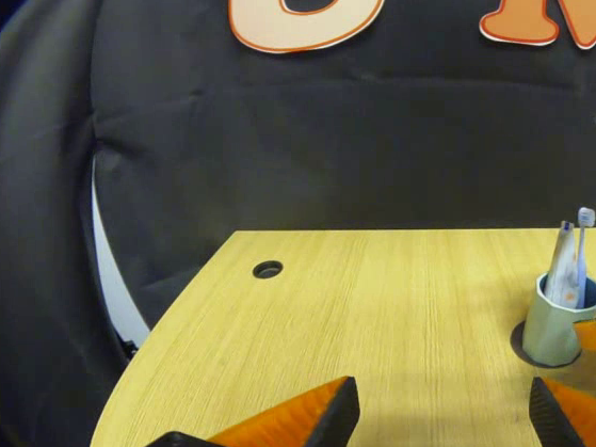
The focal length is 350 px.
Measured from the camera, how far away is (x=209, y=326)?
522 mm

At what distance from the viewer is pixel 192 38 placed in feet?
1.723

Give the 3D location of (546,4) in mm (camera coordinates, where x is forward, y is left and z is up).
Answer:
(304, -307, 384)

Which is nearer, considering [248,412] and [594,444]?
[594,444]

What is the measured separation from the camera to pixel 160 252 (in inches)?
29.34

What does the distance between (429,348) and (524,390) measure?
0.135 m

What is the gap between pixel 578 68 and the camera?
341 millimetres

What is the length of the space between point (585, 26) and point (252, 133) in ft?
1.937

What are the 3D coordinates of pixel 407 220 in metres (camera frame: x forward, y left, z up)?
(0.606, -0.202, 0.007)

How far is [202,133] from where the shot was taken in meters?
0.626

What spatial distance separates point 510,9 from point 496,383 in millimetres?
583

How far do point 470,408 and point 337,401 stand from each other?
0.269 metres

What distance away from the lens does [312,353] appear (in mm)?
425

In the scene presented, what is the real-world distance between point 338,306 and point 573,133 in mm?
499

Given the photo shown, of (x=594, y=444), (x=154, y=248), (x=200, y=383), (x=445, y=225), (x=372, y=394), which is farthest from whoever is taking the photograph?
(x=154, y=248)

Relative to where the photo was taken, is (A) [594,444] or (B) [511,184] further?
(B) [511,184]

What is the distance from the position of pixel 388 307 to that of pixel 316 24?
50.0 centimetres

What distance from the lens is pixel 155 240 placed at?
0.731m

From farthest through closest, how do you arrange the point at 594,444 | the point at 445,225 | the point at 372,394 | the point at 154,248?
the point at 154,248
the point at 445,225
the point at 372,394
the point at 594,444

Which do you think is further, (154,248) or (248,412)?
(154,248)

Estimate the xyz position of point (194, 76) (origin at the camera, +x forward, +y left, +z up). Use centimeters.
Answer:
(56.6, 22.1, 29.4)

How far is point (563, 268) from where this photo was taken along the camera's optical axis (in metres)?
0.273

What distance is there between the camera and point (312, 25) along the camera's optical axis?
45.4cm
